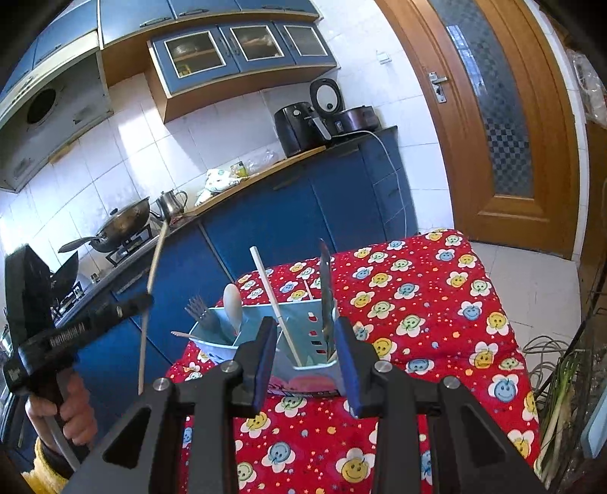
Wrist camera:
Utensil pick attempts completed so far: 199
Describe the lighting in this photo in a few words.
Bright and fairly even
Please report the distance between the lens and the red smiley tablecloth at (417, 304).
about 12.0 inches
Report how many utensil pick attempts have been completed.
199 attempts
Distance of the point at (445, 157) from the lens?
about 40.9 inches
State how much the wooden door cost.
Can't tell from the photo
What is the true 3D distance from the red smiley tablecloth at (417, 304) to the spot at (121, 224)?
about 36.1 inches
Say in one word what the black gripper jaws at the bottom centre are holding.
Nothing
In this image, which is closer: the spot at (121, 224) or the point at (374, 132)?
the spot at (121, 224)
